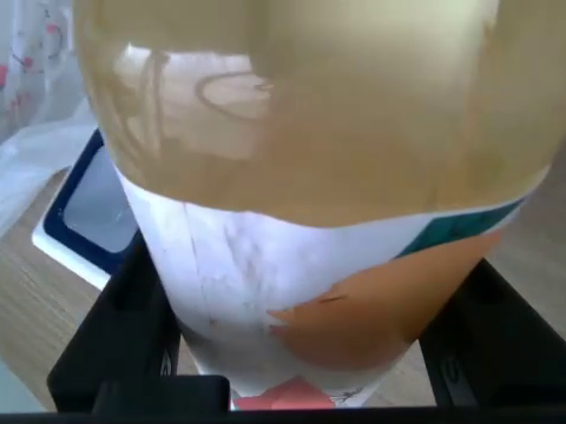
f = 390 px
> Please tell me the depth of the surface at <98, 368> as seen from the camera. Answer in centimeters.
Close to 6.9 centimeters.
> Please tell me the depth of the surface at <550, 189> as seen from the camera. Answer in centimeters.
Close to 26.2 centimeters.
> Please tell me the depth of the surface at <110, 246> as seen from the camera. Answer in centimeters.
Close to 24.4 centimeters.
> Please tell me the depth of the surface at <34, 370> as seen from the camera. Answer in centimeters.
Close to 24.8 centimeters.
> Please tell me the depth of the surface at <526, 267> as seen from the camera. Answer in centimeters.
Close to 24.1 centimeters.
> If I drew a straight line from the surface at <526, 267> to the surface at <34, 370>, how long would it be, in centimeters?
Estimated: 32.1 centimeters.
